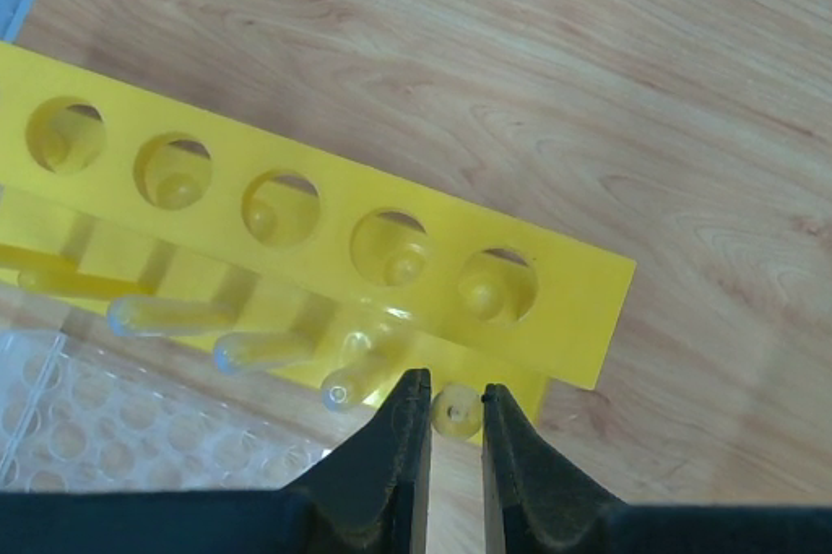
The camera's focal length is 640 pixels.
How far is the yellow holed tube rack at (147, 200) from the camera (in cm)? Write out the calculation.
Physical size ≈ 6.3 cm
Edges: (212, 352), (285, 140)
Size in the image = √((285 − 212)² + (352 − 140)²) = 224 px
Depth = focal length × physical size ÷ size in the image = 640 × 6.3 ÷ 224 = 18.0 cm
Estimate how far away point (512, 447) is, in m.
0.10
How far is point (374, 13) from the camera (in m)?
0.27
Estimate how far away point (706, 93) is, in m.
0.27
